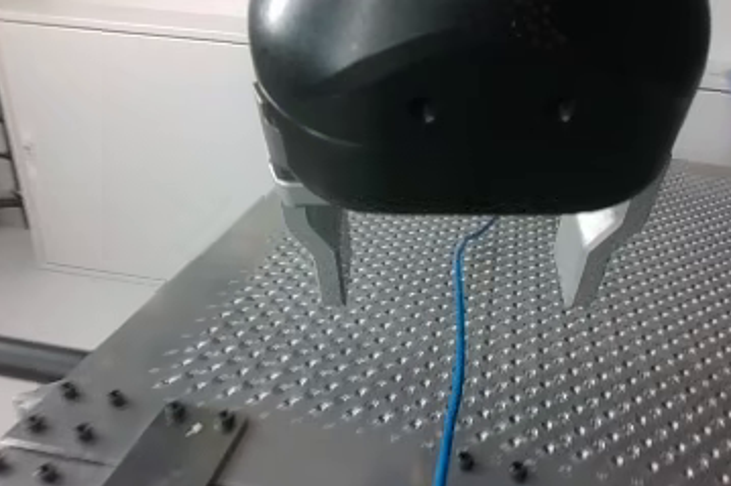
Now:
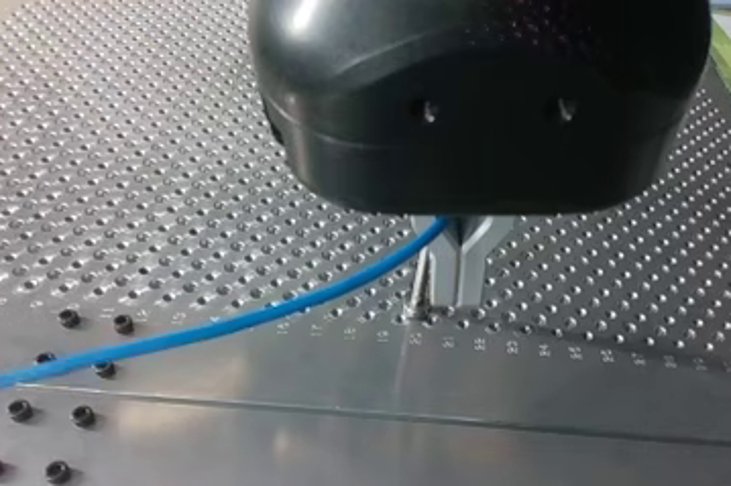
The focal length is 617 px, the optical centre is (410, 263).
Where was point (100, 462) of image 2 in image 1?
out of view
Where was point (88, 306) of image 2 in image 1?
[477, 448]
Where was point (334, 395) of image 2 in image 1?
out of view
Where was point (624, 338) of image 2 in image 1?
out of view
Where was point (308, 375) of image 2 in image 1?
out of view
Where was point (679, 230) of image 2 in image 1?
out of view
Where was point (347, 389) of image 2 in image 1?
out of view
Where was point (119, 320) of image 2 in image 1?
[514, 464]
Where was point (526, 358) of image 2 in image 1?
out of view
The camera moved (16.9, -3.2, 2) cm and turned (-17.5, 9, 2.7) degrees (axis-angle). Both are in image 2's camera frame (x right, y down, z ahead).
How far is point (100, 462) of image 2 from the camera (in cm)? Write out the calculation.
Match in image 1: out of view, so can't triangulate
Depth by eye ≈ 29.6 cm
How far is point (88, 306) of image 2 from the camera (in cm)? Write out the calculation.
Match in image 1: (477, 448)
Lens distortion: small
Without the rotation = (477, 448) rotated by (17.5, -9, -2.7) degrees = (382, 253)
Shift in x = 382 - 88 = 294 px
Pixels from centre = 382 - 410 = -28 px
Depth = (focal length * move right - pixels from centre * move ahead) / shift = (617 * 16.9 - (-28) * 2) / 294 = (10427.3 - (-56)) / 294 = 10483.3 / 294 = 35.7 cm
